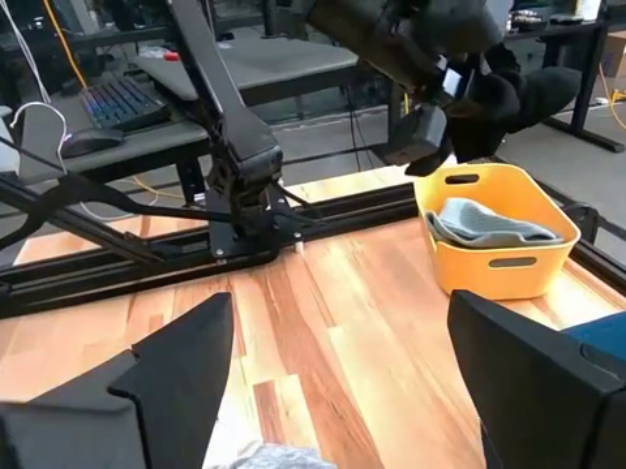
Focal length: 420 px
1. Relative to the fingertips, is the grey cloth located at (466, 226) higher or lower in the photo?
Higher.
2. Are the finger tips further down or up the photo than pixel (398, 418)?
Up.
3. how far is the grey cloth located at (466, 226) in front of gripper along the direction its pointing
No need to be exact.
Around 38 centimetres.
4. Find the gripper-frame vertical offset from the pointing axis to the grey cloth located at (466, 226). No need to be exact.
11 centimetres down.
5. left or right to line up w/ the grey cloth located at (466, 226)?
Right.
